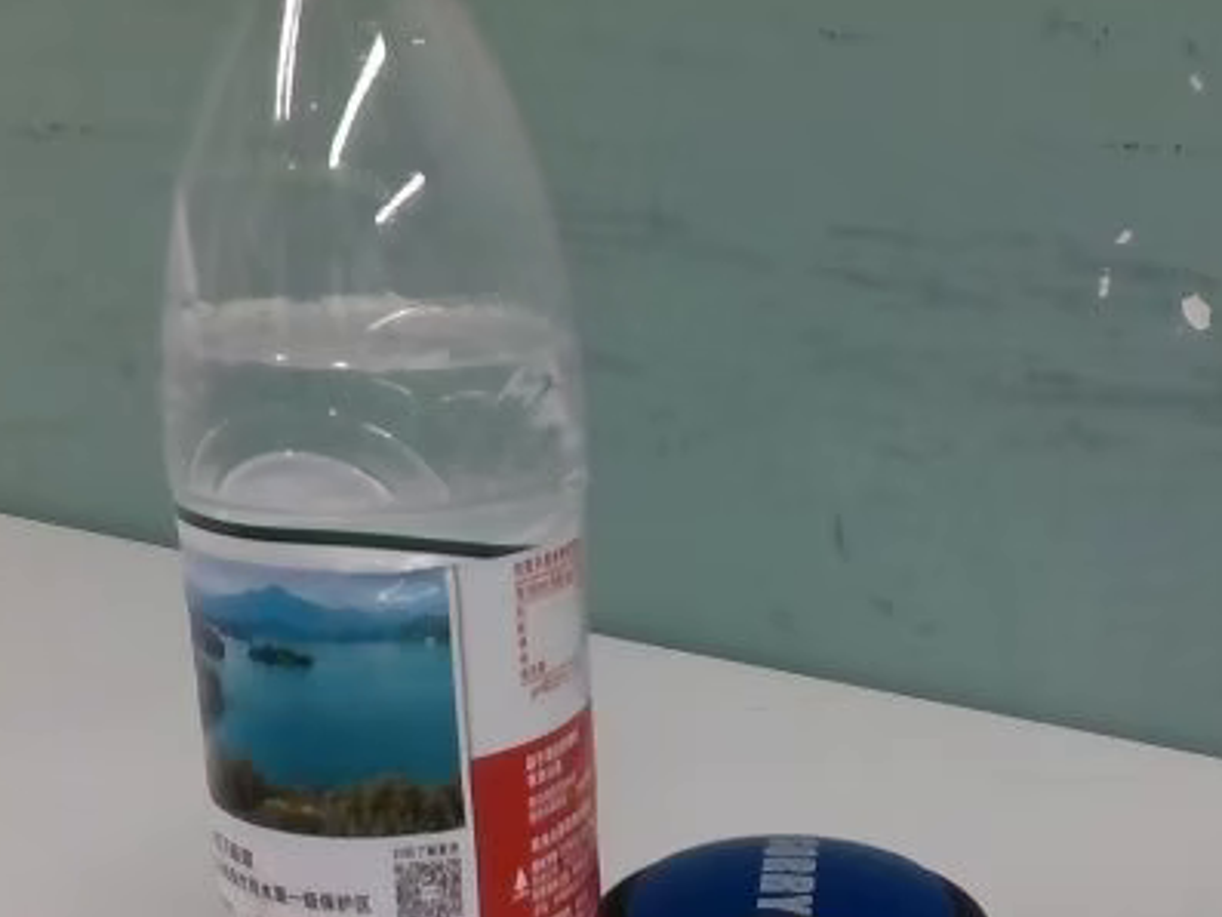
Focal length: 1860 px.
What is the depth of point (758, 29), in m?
0.546
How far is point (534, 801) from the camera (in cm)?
28.9
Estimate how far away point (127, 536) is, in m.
0.758
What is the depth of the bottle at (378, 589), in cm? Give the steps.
Actual size ≈ 5.9 cm
Edges: (187, 595), (584, 583)
Size in the image = √((584 - 187)² + (595 - 583)²) = 397 px
Distance from the camera = focal length × actual size / size in the image = 1860 × 5.9 / 397 = 27.6 cm
